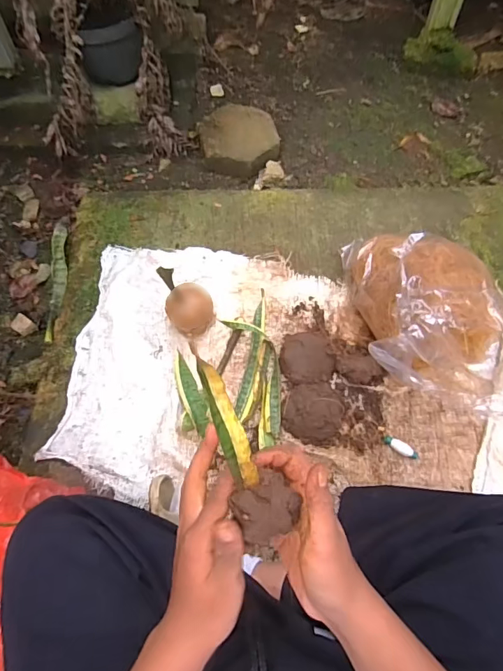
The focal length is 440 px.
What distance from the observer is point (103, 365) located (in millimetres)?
851

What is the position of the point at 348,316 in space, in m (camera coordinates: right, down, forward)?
(0.195, -0.039, 0.894)

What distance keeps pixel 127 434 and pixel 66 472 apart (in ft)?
0.382

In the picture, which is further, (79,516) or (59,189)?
(59,189)

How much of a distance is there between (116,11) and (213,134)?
14.50 inches

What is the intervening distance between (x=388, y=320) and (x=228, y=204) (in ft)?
1.620

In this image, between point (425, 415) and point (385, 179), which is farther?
point (385, 179)

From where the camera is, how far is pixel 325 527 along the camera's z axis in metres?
0.311

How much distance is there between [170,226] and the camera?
1025mm

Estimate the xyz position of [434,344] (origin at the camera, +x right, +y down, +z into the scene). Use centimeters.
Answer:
(26.4, 1.4, 63.7)

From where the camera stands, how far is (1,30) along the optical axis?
1.152 metres

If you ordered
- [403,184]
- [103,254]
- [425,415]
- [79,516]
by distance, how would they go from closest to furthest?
1. [79,516]
2. [425,415]
3. [103,254]
4. [403,184]

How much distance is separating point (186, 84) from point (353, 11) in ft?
2.190

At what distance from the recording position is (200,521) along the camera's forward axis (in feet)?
1.124

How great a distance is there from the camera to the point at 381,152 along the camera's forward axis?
1171 mm

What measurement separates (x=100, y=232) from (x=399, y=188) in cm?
71.6

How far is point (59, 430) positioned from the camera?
0.797 metres

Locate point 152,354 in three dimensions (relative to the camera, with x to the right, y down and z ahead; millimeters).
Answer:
(-193, 36, 865)

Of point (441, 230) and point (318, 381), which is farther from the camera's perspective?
point (441, 230)

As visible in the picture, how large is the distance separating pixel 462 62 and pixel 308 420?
3.980ft

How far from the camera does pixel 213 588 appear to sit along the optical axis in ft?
1.075

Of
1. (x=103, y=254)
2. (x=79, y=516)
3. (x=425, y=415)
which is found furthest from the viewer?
(x=103, y=254)

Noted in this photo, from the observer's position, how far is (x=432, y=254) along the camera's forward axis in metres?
0.790
